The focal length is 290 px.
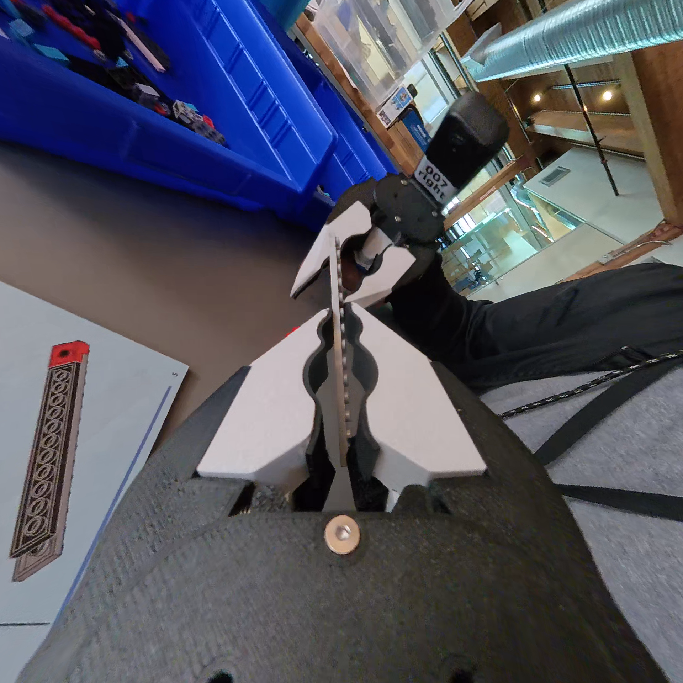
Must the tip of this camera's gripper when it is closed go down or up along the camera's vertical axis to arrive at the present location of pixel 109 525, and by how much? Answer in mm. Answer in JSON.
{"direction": "down", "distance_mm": 52}

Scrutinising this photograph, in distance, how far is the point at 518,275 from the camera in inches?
194.72

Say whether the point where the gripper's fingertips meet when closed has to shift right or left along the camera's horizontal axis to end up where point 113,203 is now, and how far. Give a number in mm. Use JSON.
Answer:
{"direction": "left", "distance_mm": 137}

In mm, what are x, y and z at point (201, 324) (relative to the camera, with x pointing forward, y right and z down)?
(172, -84, -10)

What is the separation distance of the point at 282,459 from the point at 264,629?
0.097 ft

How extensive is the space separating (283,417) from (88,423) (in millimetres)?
88

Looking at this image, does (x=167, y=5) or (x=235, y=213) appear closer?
(x=235, y=213)

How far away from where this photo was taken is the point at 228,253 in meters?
0.226

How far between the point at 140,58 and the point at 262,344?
313 millimetres

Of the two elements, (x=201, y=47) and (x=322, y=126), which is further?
(x=201, y=47)

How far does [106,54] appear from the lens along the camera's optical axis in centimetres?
23.3

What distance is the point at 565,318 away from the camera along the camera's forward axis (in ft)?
1.158

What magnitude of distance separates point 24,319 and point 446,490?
159 millimetres

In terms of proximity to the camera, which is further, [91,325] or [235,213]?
[235,213]

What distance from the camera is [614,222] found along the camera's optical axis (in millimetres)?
4138

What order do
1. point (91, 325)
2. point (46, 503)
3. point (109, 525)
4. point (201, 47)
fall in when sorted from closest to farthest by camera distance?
point (109, 525) < point (46, 503) < point (91, 325) < point (201, 47)

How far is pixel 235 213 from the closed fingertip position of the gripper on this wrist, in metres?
0.179

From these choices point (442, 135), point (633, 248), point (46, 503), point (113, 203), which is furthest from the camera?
point (633, 248)

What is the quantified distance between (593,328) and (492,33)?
6314 mm

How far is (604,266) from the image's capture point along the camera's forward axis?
3716 millimetres

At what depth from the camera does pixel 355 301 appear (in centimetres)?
22.1

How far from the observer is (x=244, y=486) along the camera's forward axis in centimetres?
6.2

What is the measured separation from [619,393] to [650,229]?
205.90 inches

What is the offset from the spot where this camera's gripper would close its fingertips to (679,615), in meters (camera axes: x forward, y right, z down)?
(0.020, 0.203, 0.181)

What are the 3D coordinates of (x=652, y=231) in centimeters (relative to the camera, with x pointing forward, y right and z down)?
(348.2, 378.4, -133.4)

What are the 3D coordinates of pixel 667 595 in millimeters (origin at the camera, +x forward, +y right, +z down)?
(179, 203, 158)

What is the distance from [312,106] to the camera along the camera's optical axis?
24.8 centimetres
